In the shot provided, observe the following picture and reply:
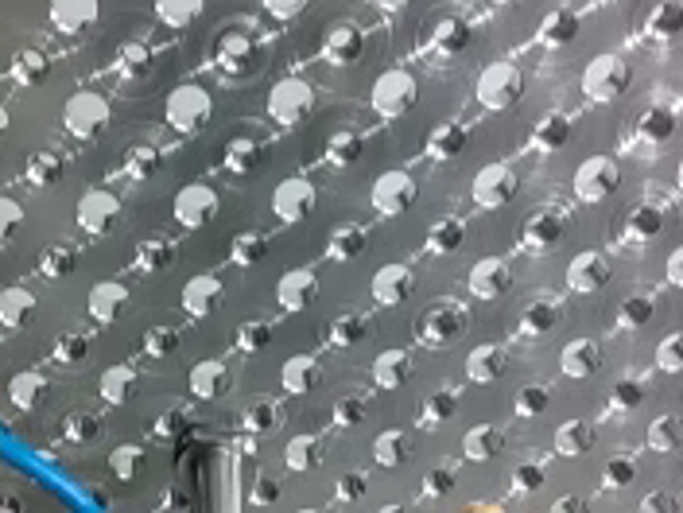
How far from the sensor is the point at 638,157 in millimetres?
242

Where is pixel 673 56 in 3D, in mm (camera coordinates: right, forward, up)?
(62, 235, 37)

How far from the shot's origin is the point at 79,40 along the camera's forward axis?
0.728 feet

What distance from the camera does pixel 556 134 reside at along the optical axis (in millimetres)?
240

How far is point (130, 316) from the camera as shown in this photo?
0.244m

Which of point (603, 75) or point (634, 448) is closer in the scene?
point (603, 75)

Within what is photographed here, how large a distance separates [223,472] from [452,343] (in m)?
0.056

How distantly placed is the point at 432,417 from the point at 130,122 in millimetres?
93

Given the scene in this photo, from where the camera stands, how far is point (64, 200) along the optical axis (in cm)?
23.3

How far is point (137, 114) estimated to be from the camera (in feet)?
0.749

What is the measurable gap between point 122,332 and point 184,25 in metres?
0.065

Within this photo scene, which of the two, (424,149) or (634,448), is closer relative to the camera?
(424,149)

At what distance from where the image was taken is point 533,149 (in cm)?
23.9

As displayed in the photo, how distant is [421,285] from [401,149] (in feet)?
0.097

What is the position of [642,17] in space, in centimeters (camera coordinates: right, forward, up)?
(5.5, 23.1, 4.4)

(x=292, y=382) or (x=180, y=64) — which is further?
(x=292, y=382)

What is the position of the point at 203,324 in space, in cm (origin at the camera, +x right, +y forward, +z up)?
(-2.9, 24.6, -1.4)

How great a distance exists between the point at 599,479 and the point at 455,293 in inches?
2.31

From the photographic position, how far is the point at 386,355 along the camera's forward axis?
255 mm

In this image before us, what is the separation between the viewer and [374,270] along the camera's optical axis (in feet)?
0.805

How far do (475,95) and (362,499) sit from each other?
0.308ft
